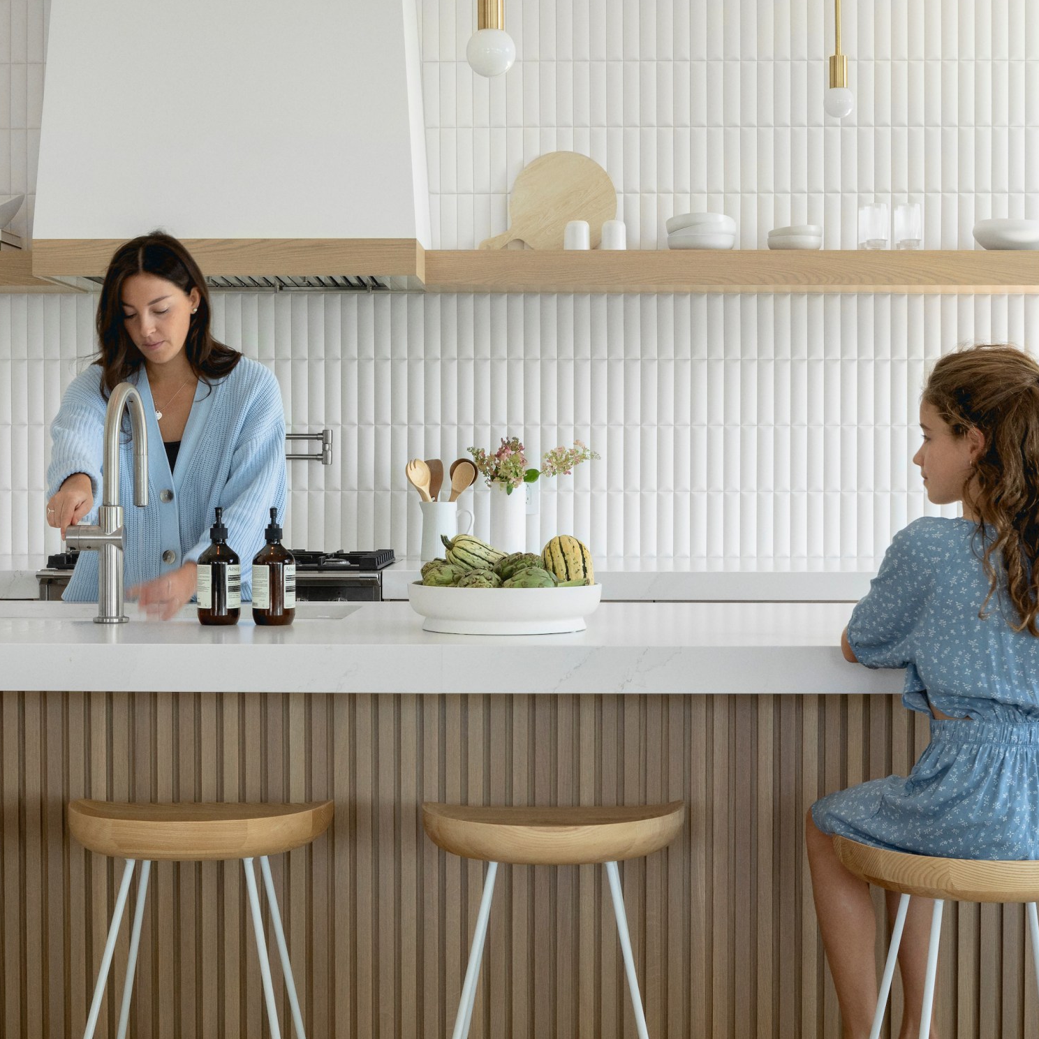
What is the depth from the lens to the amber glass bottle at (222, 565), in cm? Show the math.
Opposite edges: (219, 505), (219, 625)
Real size across the view ~ 17.9 cm
Size in the image = 625 - 505 = 120 px
Focal length ~ 1330 px
Depth = focal length * real size / size in the image = 1330 * 17.9 / 120 = 198.4 cm
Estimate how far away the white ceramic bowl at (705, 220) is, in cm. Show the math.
Opposite edges: (665, 223), (736, 221)
Real size across the view ~ 18.8 cm
Size in the image = sqrt((736 - 665)**2 + (223 - 221)**2) = 71 px
Depth = focal length * real size / size in the image = 1330 * 18.8 / 71 = 352.2 cm
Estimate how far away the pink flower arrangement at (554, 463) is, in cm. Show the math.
Opposite edges: (479, 473), (583, 444)
Real size across the view ~ 30.1 cm
Size in the image = sqrt((583 - 479)**2 + (473 - 444)**2) = 108 px
Depth = focal length * real size / size in the image = 1330 * 30.1 / 108 = 370.7 cm
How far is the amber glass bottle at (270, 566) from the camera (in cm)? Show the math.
Opposite edges: (273, 507), (273, 625)
Real size across the view ~ 17.5 cm
Size in the image = 625 - 507 = 118 px
Depth = focal length * real size / size in the image = 1330 * 17.5 / 118 = 197.2 cm
